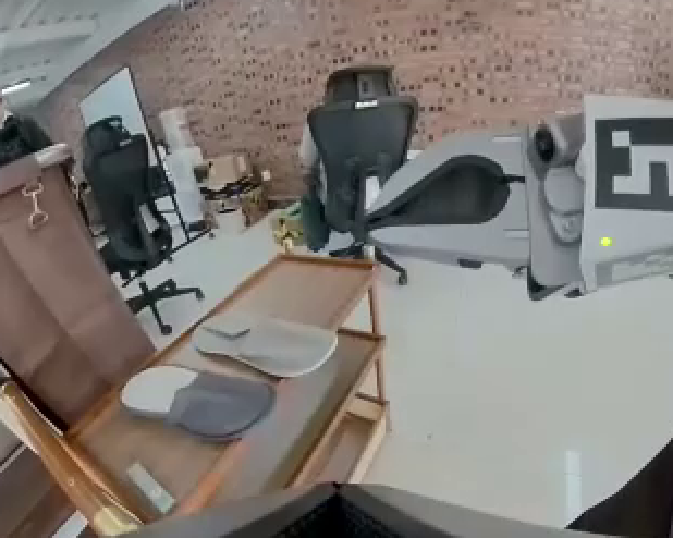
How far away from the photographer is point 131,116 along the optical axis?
99.66 inches

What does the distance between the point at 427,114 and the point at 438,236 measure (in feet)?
9.568

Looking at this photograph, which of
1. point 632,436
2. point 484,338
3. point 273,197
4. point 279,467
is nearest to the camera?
point 279,467

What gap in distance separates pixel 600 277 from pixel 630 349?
164.7 centimetres

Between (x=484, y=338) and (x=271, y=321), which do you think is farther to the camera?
(x=484, y=338)

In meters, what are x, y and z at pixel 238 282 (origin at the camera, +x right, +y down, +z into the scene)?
(-0.698, 0.083, 2.300)

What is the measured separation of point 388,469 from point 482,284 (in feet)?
4.037

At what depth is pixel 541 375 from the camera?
1165 millimetres

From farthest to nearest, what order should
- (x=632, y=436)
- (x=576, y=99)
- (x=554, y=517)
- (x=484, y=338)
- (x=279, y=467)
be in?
(x=576, y=99), (x=484, y=338), (x=632, y=436), (x=554, y=517), (x=279, y=467)

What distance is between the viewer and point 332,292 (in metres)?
0.683

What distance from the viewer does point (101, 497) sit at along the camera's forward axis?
205 mm

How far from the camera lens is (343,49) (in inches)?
106.46

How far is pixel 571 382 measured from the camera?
1.103 meters

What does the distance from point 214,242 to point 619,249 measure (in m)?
3.241

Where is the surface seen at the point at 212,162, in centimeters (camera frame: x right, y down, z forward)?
(-129.2, -115.0, 336.2)

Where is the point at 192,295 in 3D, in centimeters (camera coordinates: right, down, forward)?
(-102.2, 16.5, 223.1)

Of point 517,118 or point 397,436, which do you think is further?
point 517,118

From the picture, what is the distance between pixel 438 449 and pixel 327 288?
0.714 metres

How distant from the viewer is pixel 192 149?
140.04 inches

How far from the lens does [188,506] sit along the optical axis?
305mm

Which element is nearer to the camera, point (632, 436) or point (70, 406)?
point (70, 406)

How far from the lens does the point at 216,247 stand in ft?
9.714

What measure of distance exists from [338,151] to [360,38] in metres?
1.746
